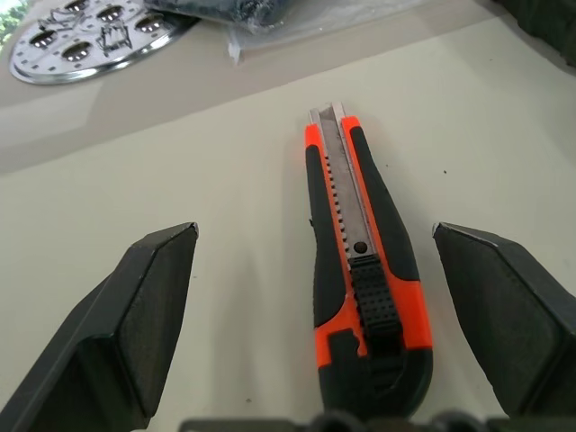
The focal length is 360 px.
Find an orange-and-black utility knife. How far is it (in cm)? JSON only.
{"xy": [371, 317], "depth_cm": 11.5}
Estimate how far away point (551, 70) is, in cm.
18.8
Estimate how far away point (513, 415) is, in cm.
6.9
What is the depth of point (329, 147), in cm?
17.5
